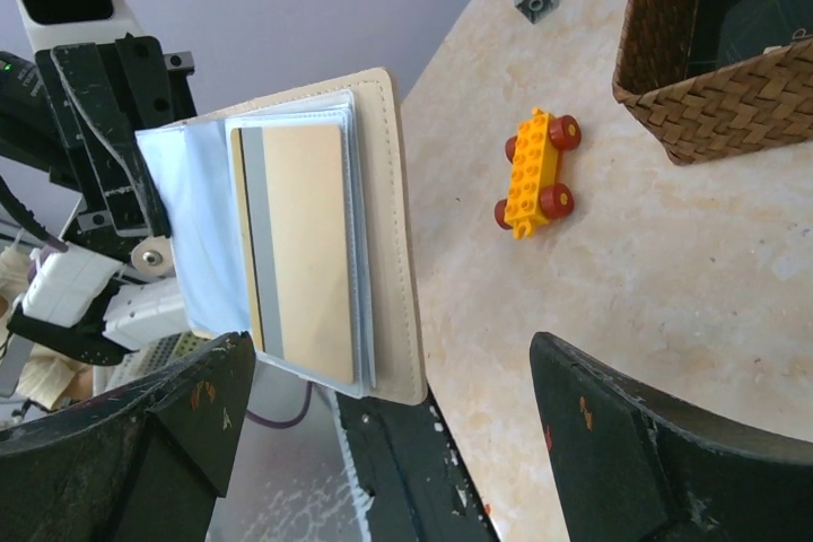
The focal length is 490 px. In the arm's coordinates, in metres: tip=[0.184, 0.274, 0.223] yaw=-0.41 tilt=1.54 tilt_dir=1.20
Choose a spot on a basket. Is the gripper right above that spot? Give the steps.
Basket: pixel (797, 95)
Going straight down, the gripper lands at: (687, 468)
Error right in the picture ~ 0.128 m
Error up in the picture ~ 0.141 m
Picture right, in the arm's axes = (cos(yaw), sin(yaw)) = (cos(-0.41), sin(-0.41)) = (0.917, -0.399)
Picture up, in the arm's axes = (-sin(yaw), cos(yaw)) = (0.399, 0.917)
Move = error right * picture right + error up * picture up = 0.128 * (0.917, -0.399) + 0.141 * (0.399, 0.917) = (0.174, 0.078) m
Target = tip + move = (0.184, 0.274) + (0.174, 0.078) = (0.358, 0.352) m
Length of the move = sqrt(0.174**2 + 0.078**2) = 0.191 m
Lined up (within 0.02 m)? 0.191 >= 0.02, so no
